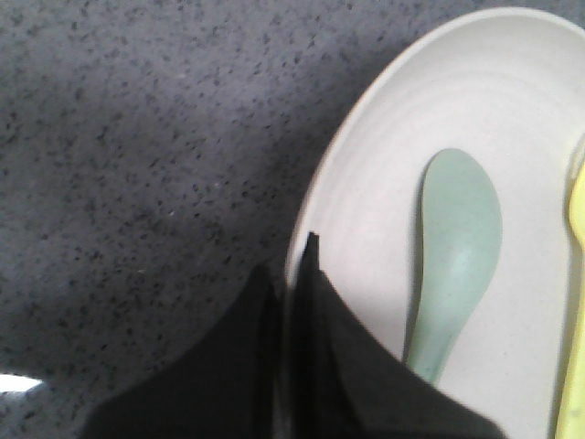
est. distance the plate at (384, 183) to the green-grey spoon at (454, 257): 0.045 m
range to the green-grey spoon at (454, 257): 0.186 m
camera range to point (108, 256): 0.159 m
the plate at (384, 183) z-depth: 0.174 m
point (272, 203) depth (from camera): 0.183 m
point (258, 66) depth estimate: 0.188 m
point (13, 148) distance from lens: 0.153 m
